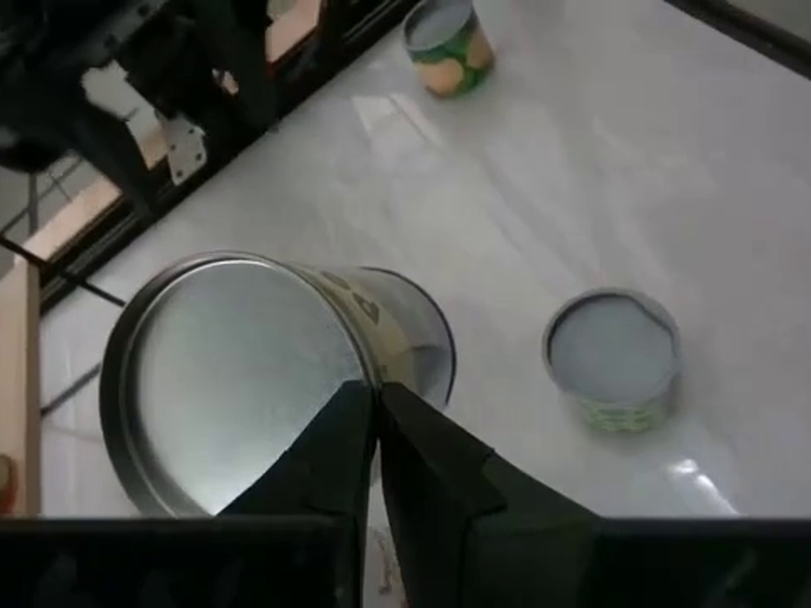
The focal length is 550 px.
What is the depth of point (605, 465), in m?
0.301
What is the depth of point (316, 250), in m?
0.488
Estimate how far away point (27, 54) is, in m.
0.226
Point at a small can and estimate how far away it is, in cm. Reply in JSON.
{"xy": [610, 345], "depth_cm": 27.5}
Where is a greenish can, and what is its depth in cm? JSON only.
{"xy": [448, 48], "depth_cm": 43.8}
